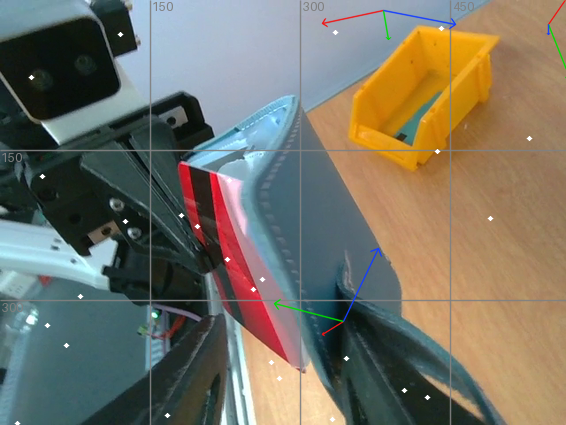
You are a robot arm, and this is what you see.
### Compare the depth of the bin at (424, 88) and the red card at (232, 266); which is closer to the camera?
The red card

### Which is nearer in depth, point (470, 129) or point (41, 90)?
Point (41, 90)

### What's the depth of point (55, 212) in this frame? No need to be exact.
Approximately 17 cm

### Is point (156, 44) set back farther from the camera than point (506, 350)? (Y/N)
Y

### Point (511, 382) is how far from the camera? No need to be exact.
Approximately 31 cm

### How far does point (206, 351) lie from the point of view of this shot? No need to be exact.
Approximately 7 cm

